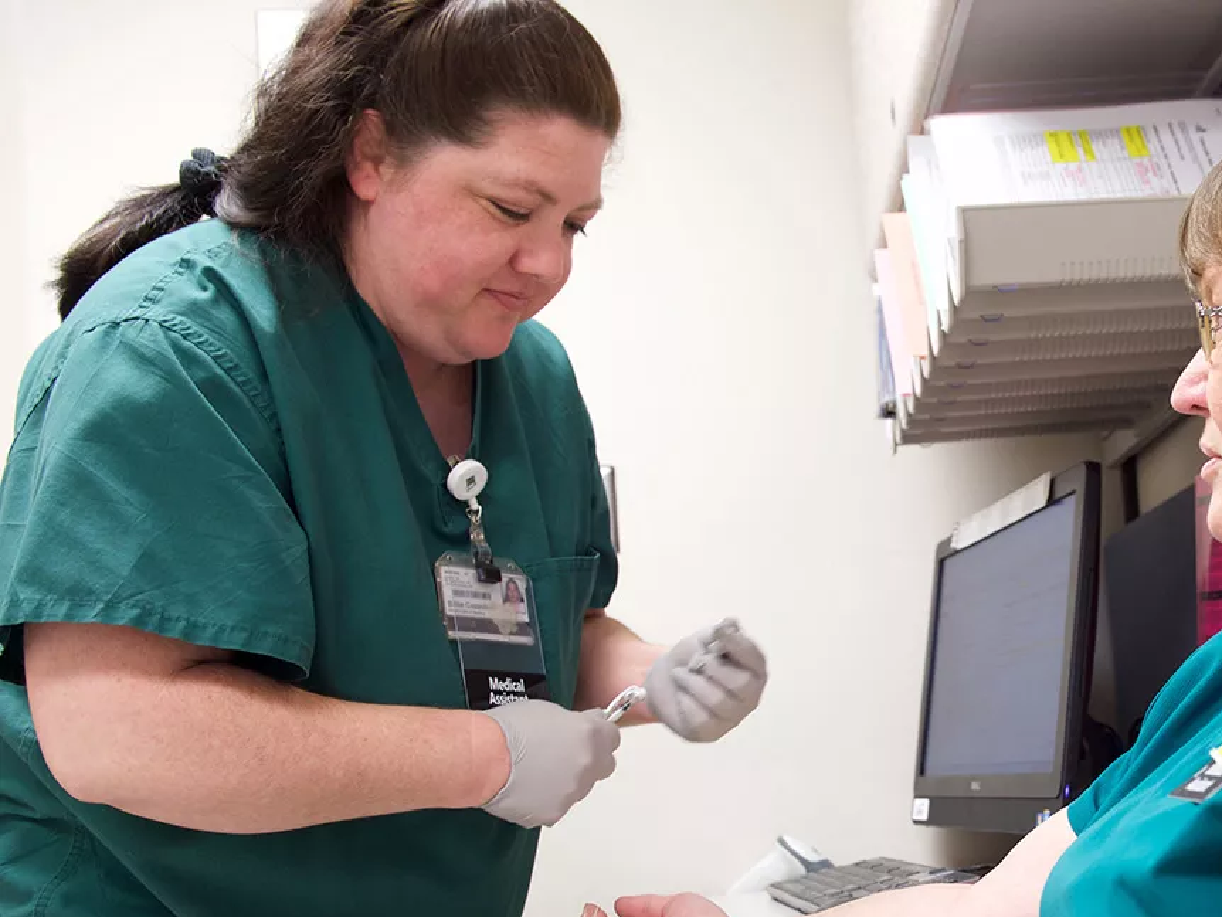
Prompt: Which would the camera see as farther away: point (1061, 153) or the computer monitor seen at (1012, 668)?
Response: The computer monitor seen at (1012, 668)

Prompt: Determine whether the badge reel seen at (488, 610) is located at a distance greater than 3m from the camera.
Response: No

